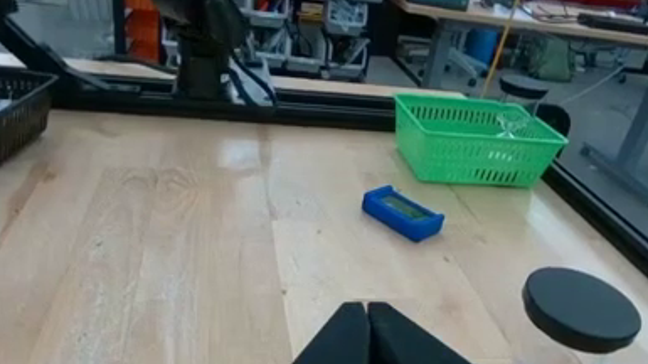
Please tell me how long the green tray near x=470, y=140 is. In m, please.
0.159
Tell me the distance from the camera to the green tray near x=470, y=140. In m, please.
0.513
